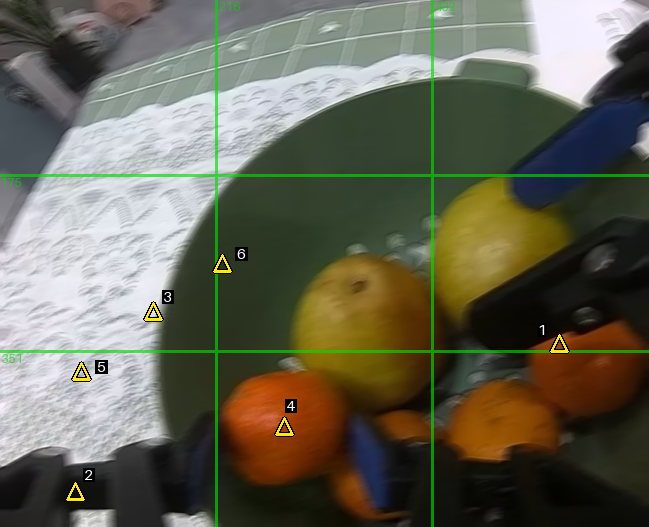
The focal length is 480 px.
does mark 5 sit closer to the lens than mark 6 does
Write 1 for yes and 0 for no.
0
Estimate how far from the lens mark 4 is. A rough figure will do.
13 cm
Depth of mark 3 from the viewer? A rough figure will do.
28 cm
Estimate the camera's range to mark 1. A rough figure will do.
14 cm
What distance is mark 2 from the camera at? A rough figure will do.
8 cm
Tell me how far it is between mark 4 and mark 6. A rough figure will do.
8 cm
